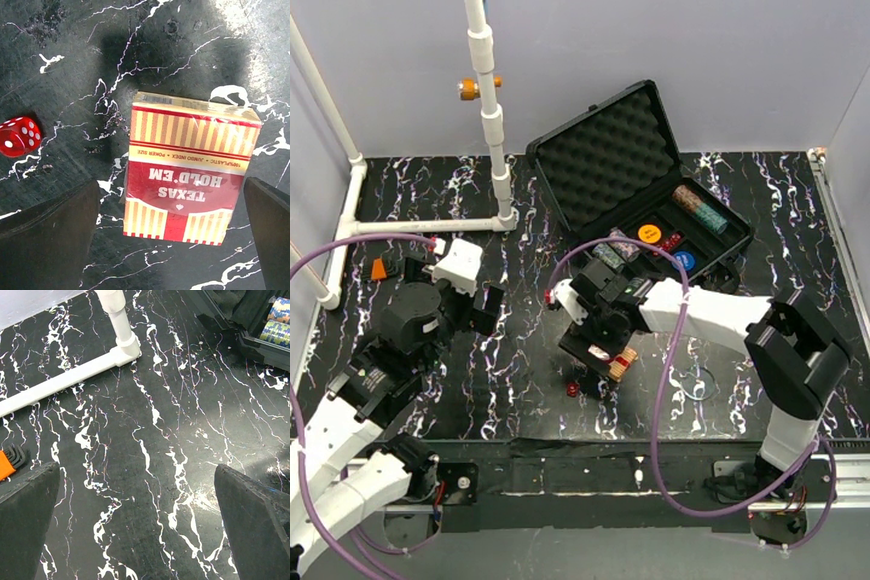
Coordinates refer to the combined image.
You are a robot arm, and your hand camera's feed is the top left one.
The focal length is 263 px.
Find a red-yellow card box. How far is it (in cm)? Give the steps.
Location: (188, 166)
Opposite edges: (128, 163), (243, 177)
Apparent size = sqrt((243 - 128)^2 + (177 - 163)^2) = 116 px
Physical size: about 6.4 cm
Depth = focal length * physical size / apparent size = 263 * 6.4 / 116 = 14.5 cm
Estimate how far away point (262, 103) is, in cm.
14.7
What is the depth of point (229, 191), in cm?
15.1
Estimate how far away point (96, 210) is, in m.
0.140
